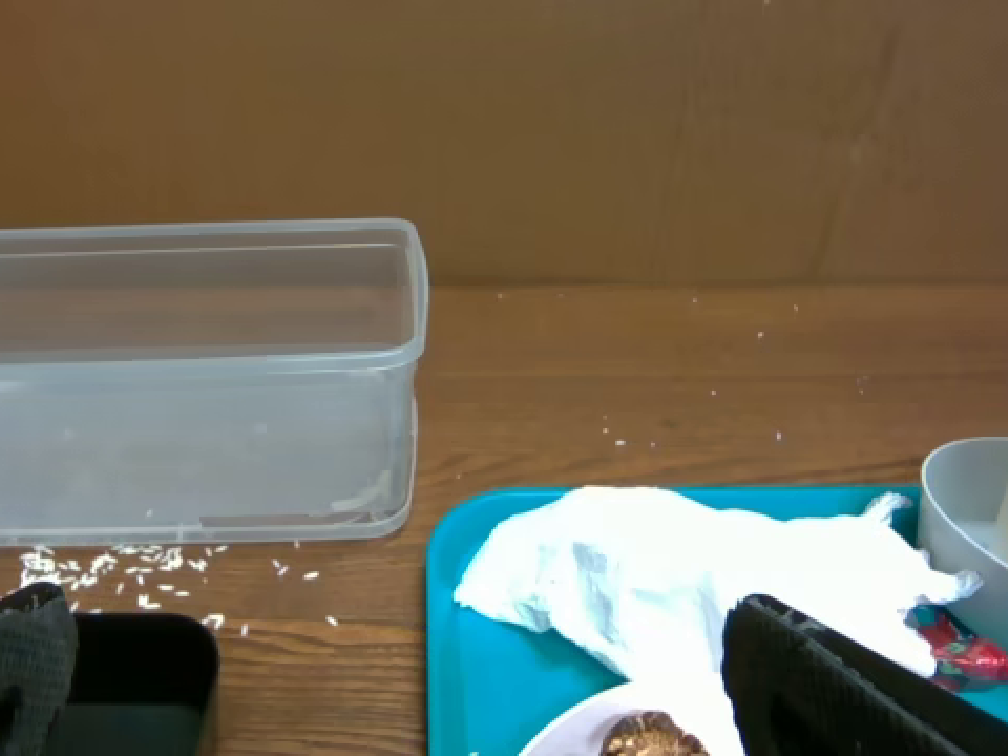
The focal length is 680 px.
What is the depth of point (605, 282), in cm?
60.8
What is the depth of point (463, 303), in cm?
57.9
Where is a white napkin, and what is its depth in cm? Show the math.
Location: (622, 568)
Endpoints: (460, 583), (977, 583)
Span in pixels = 977 − 460 = 517 px
Actual span ≈ 20.2 cm
Distance from the camera = focal length × actual span / span in pixels = 680 × 20.2 / 517 = 26.6 cm
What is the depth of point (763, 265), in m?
0.591
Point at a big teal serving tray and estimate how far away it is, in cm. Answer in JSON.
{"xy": [511, 675], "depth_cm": 26.8}
